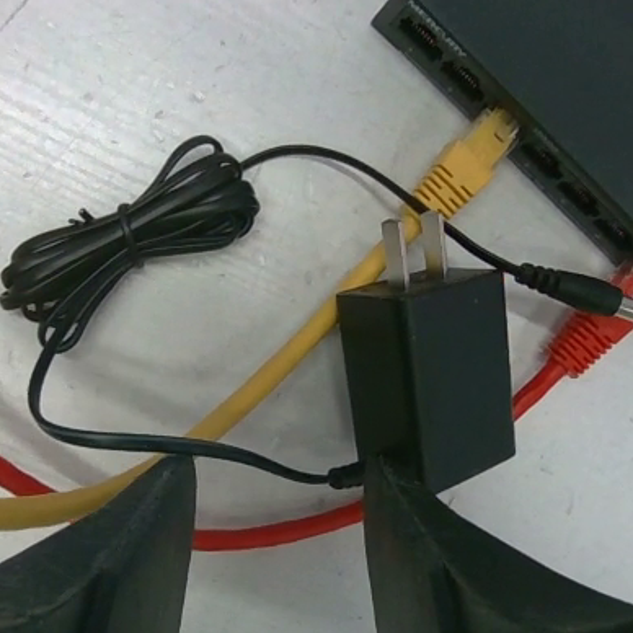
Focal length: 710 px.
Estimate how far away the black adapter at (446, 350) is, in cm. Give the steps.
Actual span ~ 3.9 cm
Edges: (344, 364), (505, 342)
Span in pixels = sqrt((505 - 344)**2 + (364 - 342)**2) = 162 px
Distance = focal length * actual span / span in pixels = 710 * 3.9 / 162 = 17.1 cm
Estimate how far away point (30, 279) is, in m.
0.164
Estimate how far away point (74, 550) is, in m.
0.091
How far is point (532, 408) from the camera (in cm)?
20.5
